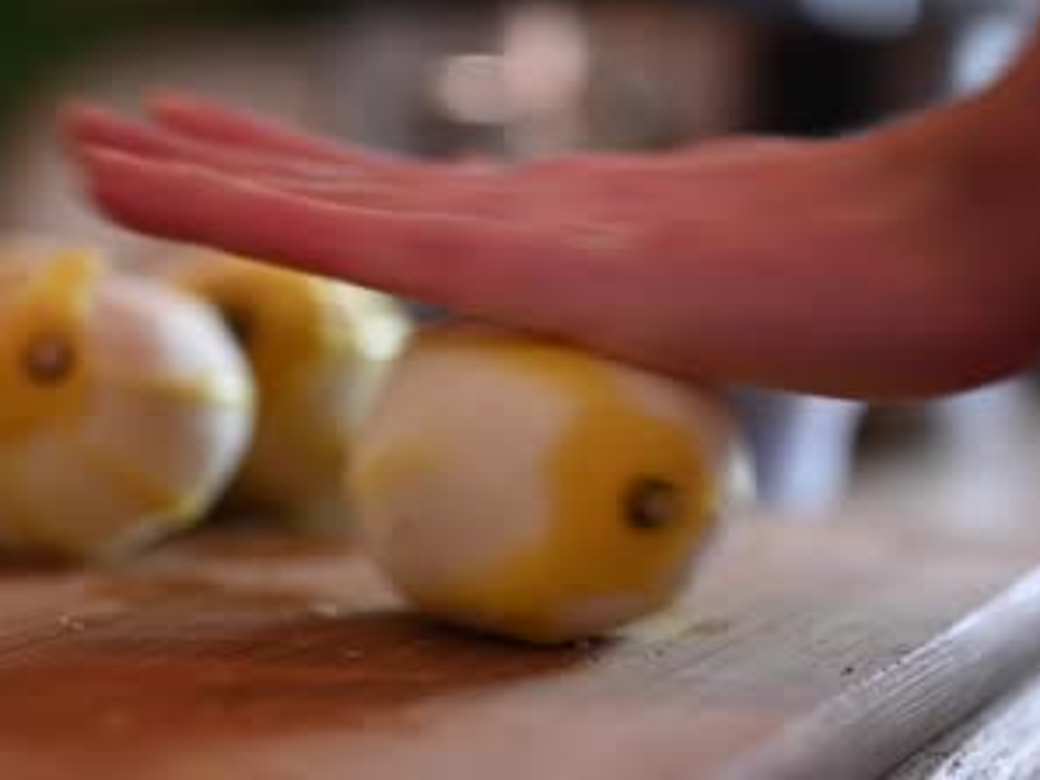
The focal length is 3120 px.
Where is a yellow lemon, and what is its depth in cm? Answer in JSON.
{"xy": [541, 484], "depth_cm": 56.9}
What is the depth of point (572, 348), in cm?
58.1
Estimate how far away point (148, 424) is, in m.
0.65
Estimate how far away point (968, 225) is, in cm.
57.4
